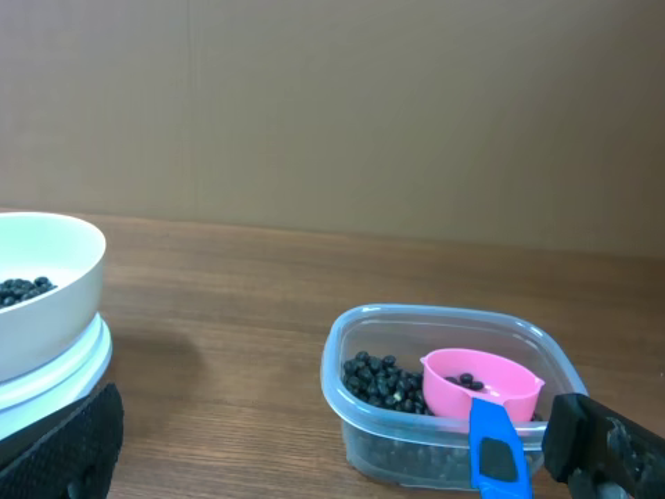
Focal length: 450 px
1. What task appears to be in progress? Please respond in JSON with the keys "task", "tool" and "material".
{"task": "scooping and transferring beans between containers", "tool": "pink scoop with a blue handle", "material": "small black beans"}
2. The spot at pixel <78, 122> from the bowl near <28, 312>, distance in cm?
Taking depth into account, the spot at pixel <78, 122> and the bowl near <28, 312> are 41.8 cm apart.
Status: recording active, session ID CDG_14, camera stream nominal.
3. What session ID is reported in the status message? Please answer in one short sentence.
The reported session ID is CDG_14.
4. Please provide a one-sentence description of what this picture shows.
A gripper's dark fingers are visible at the edges of a view of a wooden surface, on which stand a white bowl holding small black beans and a clear plastic container holding more beans and a pink scoop with a blue handle.
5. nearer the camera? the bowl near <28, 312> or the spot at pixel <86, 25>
Weighing the bowl near <28, 312> against the spot at pixel <86, 25> for camera distance, the nearer is the bowl near <28, 312>.
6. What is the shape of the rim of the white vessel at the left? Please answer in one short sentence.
The rim is round.
